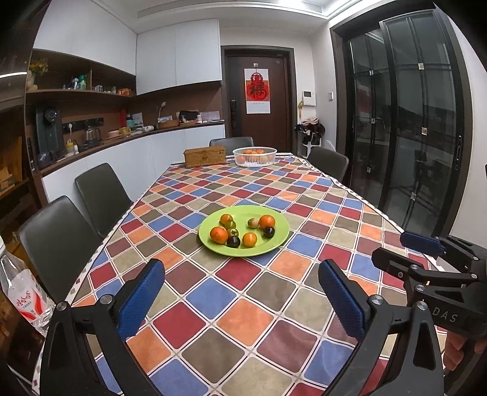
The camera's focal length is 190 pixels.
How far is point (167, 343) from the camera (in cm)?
20.8
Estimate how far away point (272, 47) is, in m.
1.763
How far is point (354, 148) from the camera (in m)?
1.738
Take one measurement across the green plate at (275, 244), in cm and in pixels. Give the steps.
Physical size ≈ 21.8 cm
Edge pixels: (198, 233), (289, 229)
Apparent size = √((289 − 198)² + (233 − 229)²) = 91 px
